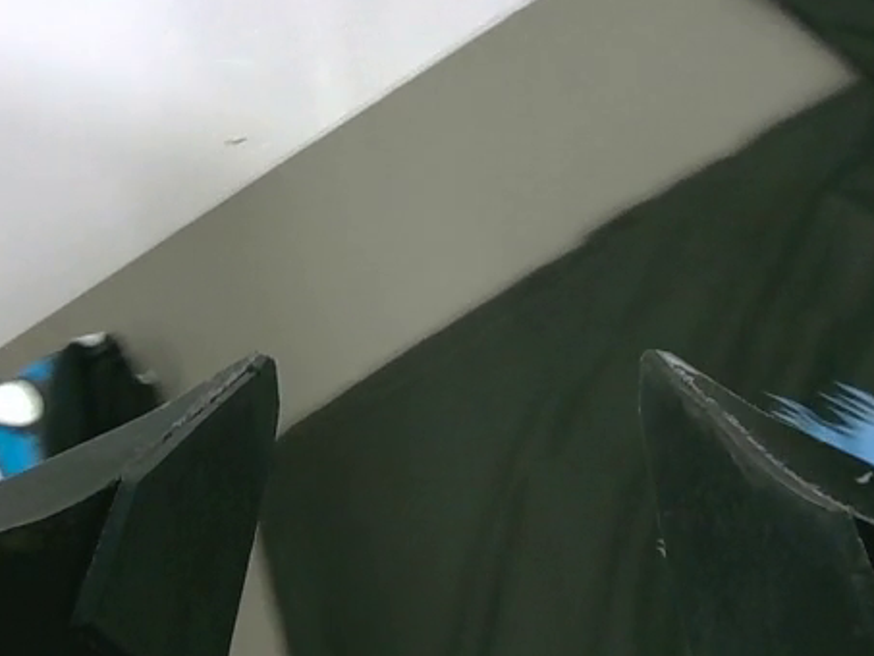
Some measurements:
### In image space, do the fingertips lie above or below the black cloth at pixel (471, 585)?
The fingertips appear above the black cloth at pixel (471, 585) in the 2D image.

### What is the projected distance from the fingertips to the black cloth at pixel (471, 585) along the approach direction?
4 cm forward.

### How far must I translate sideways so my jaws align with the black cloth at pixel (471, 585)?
Just about 1 cm to the right.

